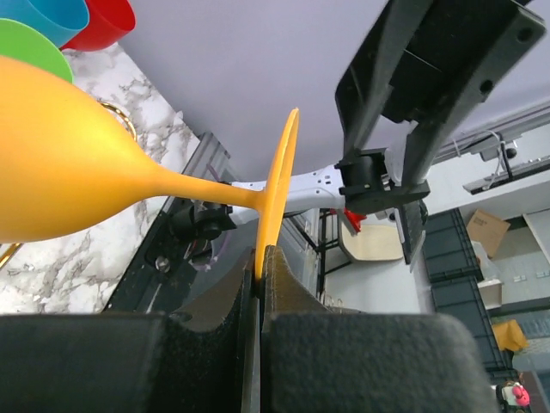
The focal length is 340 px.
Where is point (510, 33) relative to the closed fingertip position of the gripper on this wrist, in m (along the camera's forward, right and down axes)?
(0.047, 0.144, -0.123)

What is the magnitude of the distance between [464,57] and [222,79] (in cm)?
60.9

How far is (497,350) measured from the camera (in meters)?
1.932

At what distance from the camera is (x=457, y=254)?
246.2cm

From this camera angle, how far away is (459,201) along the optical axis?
103.71 inches

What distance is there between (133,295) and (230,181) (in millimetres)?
412

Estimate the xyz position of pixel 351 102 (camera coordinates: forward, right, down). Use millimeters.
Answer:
(243, 53, -78)

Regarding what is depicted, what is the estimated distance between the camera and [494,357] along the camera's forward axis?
1.915 m

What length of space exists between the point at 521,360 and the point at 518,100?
6.994 feet

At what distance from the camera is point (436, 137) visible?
212 mm

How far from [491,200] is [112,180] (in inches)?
120.23

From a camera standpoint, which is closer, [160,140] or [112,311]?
[112,311]

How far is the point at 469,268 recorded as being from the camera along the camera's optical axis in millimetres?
2345

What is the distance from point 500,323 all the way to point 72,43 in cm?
278.1

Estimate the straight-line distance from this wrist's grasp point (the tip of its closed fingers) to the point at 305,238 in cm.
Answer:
101.1

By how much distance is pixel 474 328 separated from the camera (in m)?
2.087

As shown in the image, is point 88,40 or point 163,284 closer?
point 88,40

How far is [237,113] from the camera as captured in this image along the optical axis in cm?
79.9

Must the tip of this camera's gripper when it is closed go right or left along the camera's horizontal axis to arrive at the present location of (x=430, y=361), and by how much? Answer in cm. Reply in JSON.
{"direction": "right", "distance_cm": 2.1}

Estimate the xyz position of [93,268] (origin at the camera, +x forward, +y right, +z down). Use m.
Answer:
(0.492, -0.272, 0.084)

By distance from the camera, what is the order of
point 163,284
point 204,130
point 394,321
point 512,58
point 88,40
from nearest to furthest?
1. point 394,321
2. point 512,58
3. point 88,40
4. point 163,284
5. point 204,130

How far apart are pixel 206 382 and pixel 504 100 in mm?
830

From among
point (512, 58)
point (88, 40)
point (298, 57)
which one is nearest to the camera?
point (512, 58)

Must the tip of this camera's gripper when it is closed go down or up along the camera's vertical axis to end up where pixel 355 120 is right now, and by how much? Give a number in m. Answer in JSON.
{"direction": "up", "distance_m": 0.077}

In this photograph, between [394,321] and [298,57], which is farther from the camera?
[298,57]

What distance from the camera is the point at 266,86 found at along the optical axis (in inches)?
29.16

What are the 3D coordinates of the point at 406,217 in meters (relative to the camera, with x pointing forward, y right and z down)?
(0.756, 0.287, 0.014)
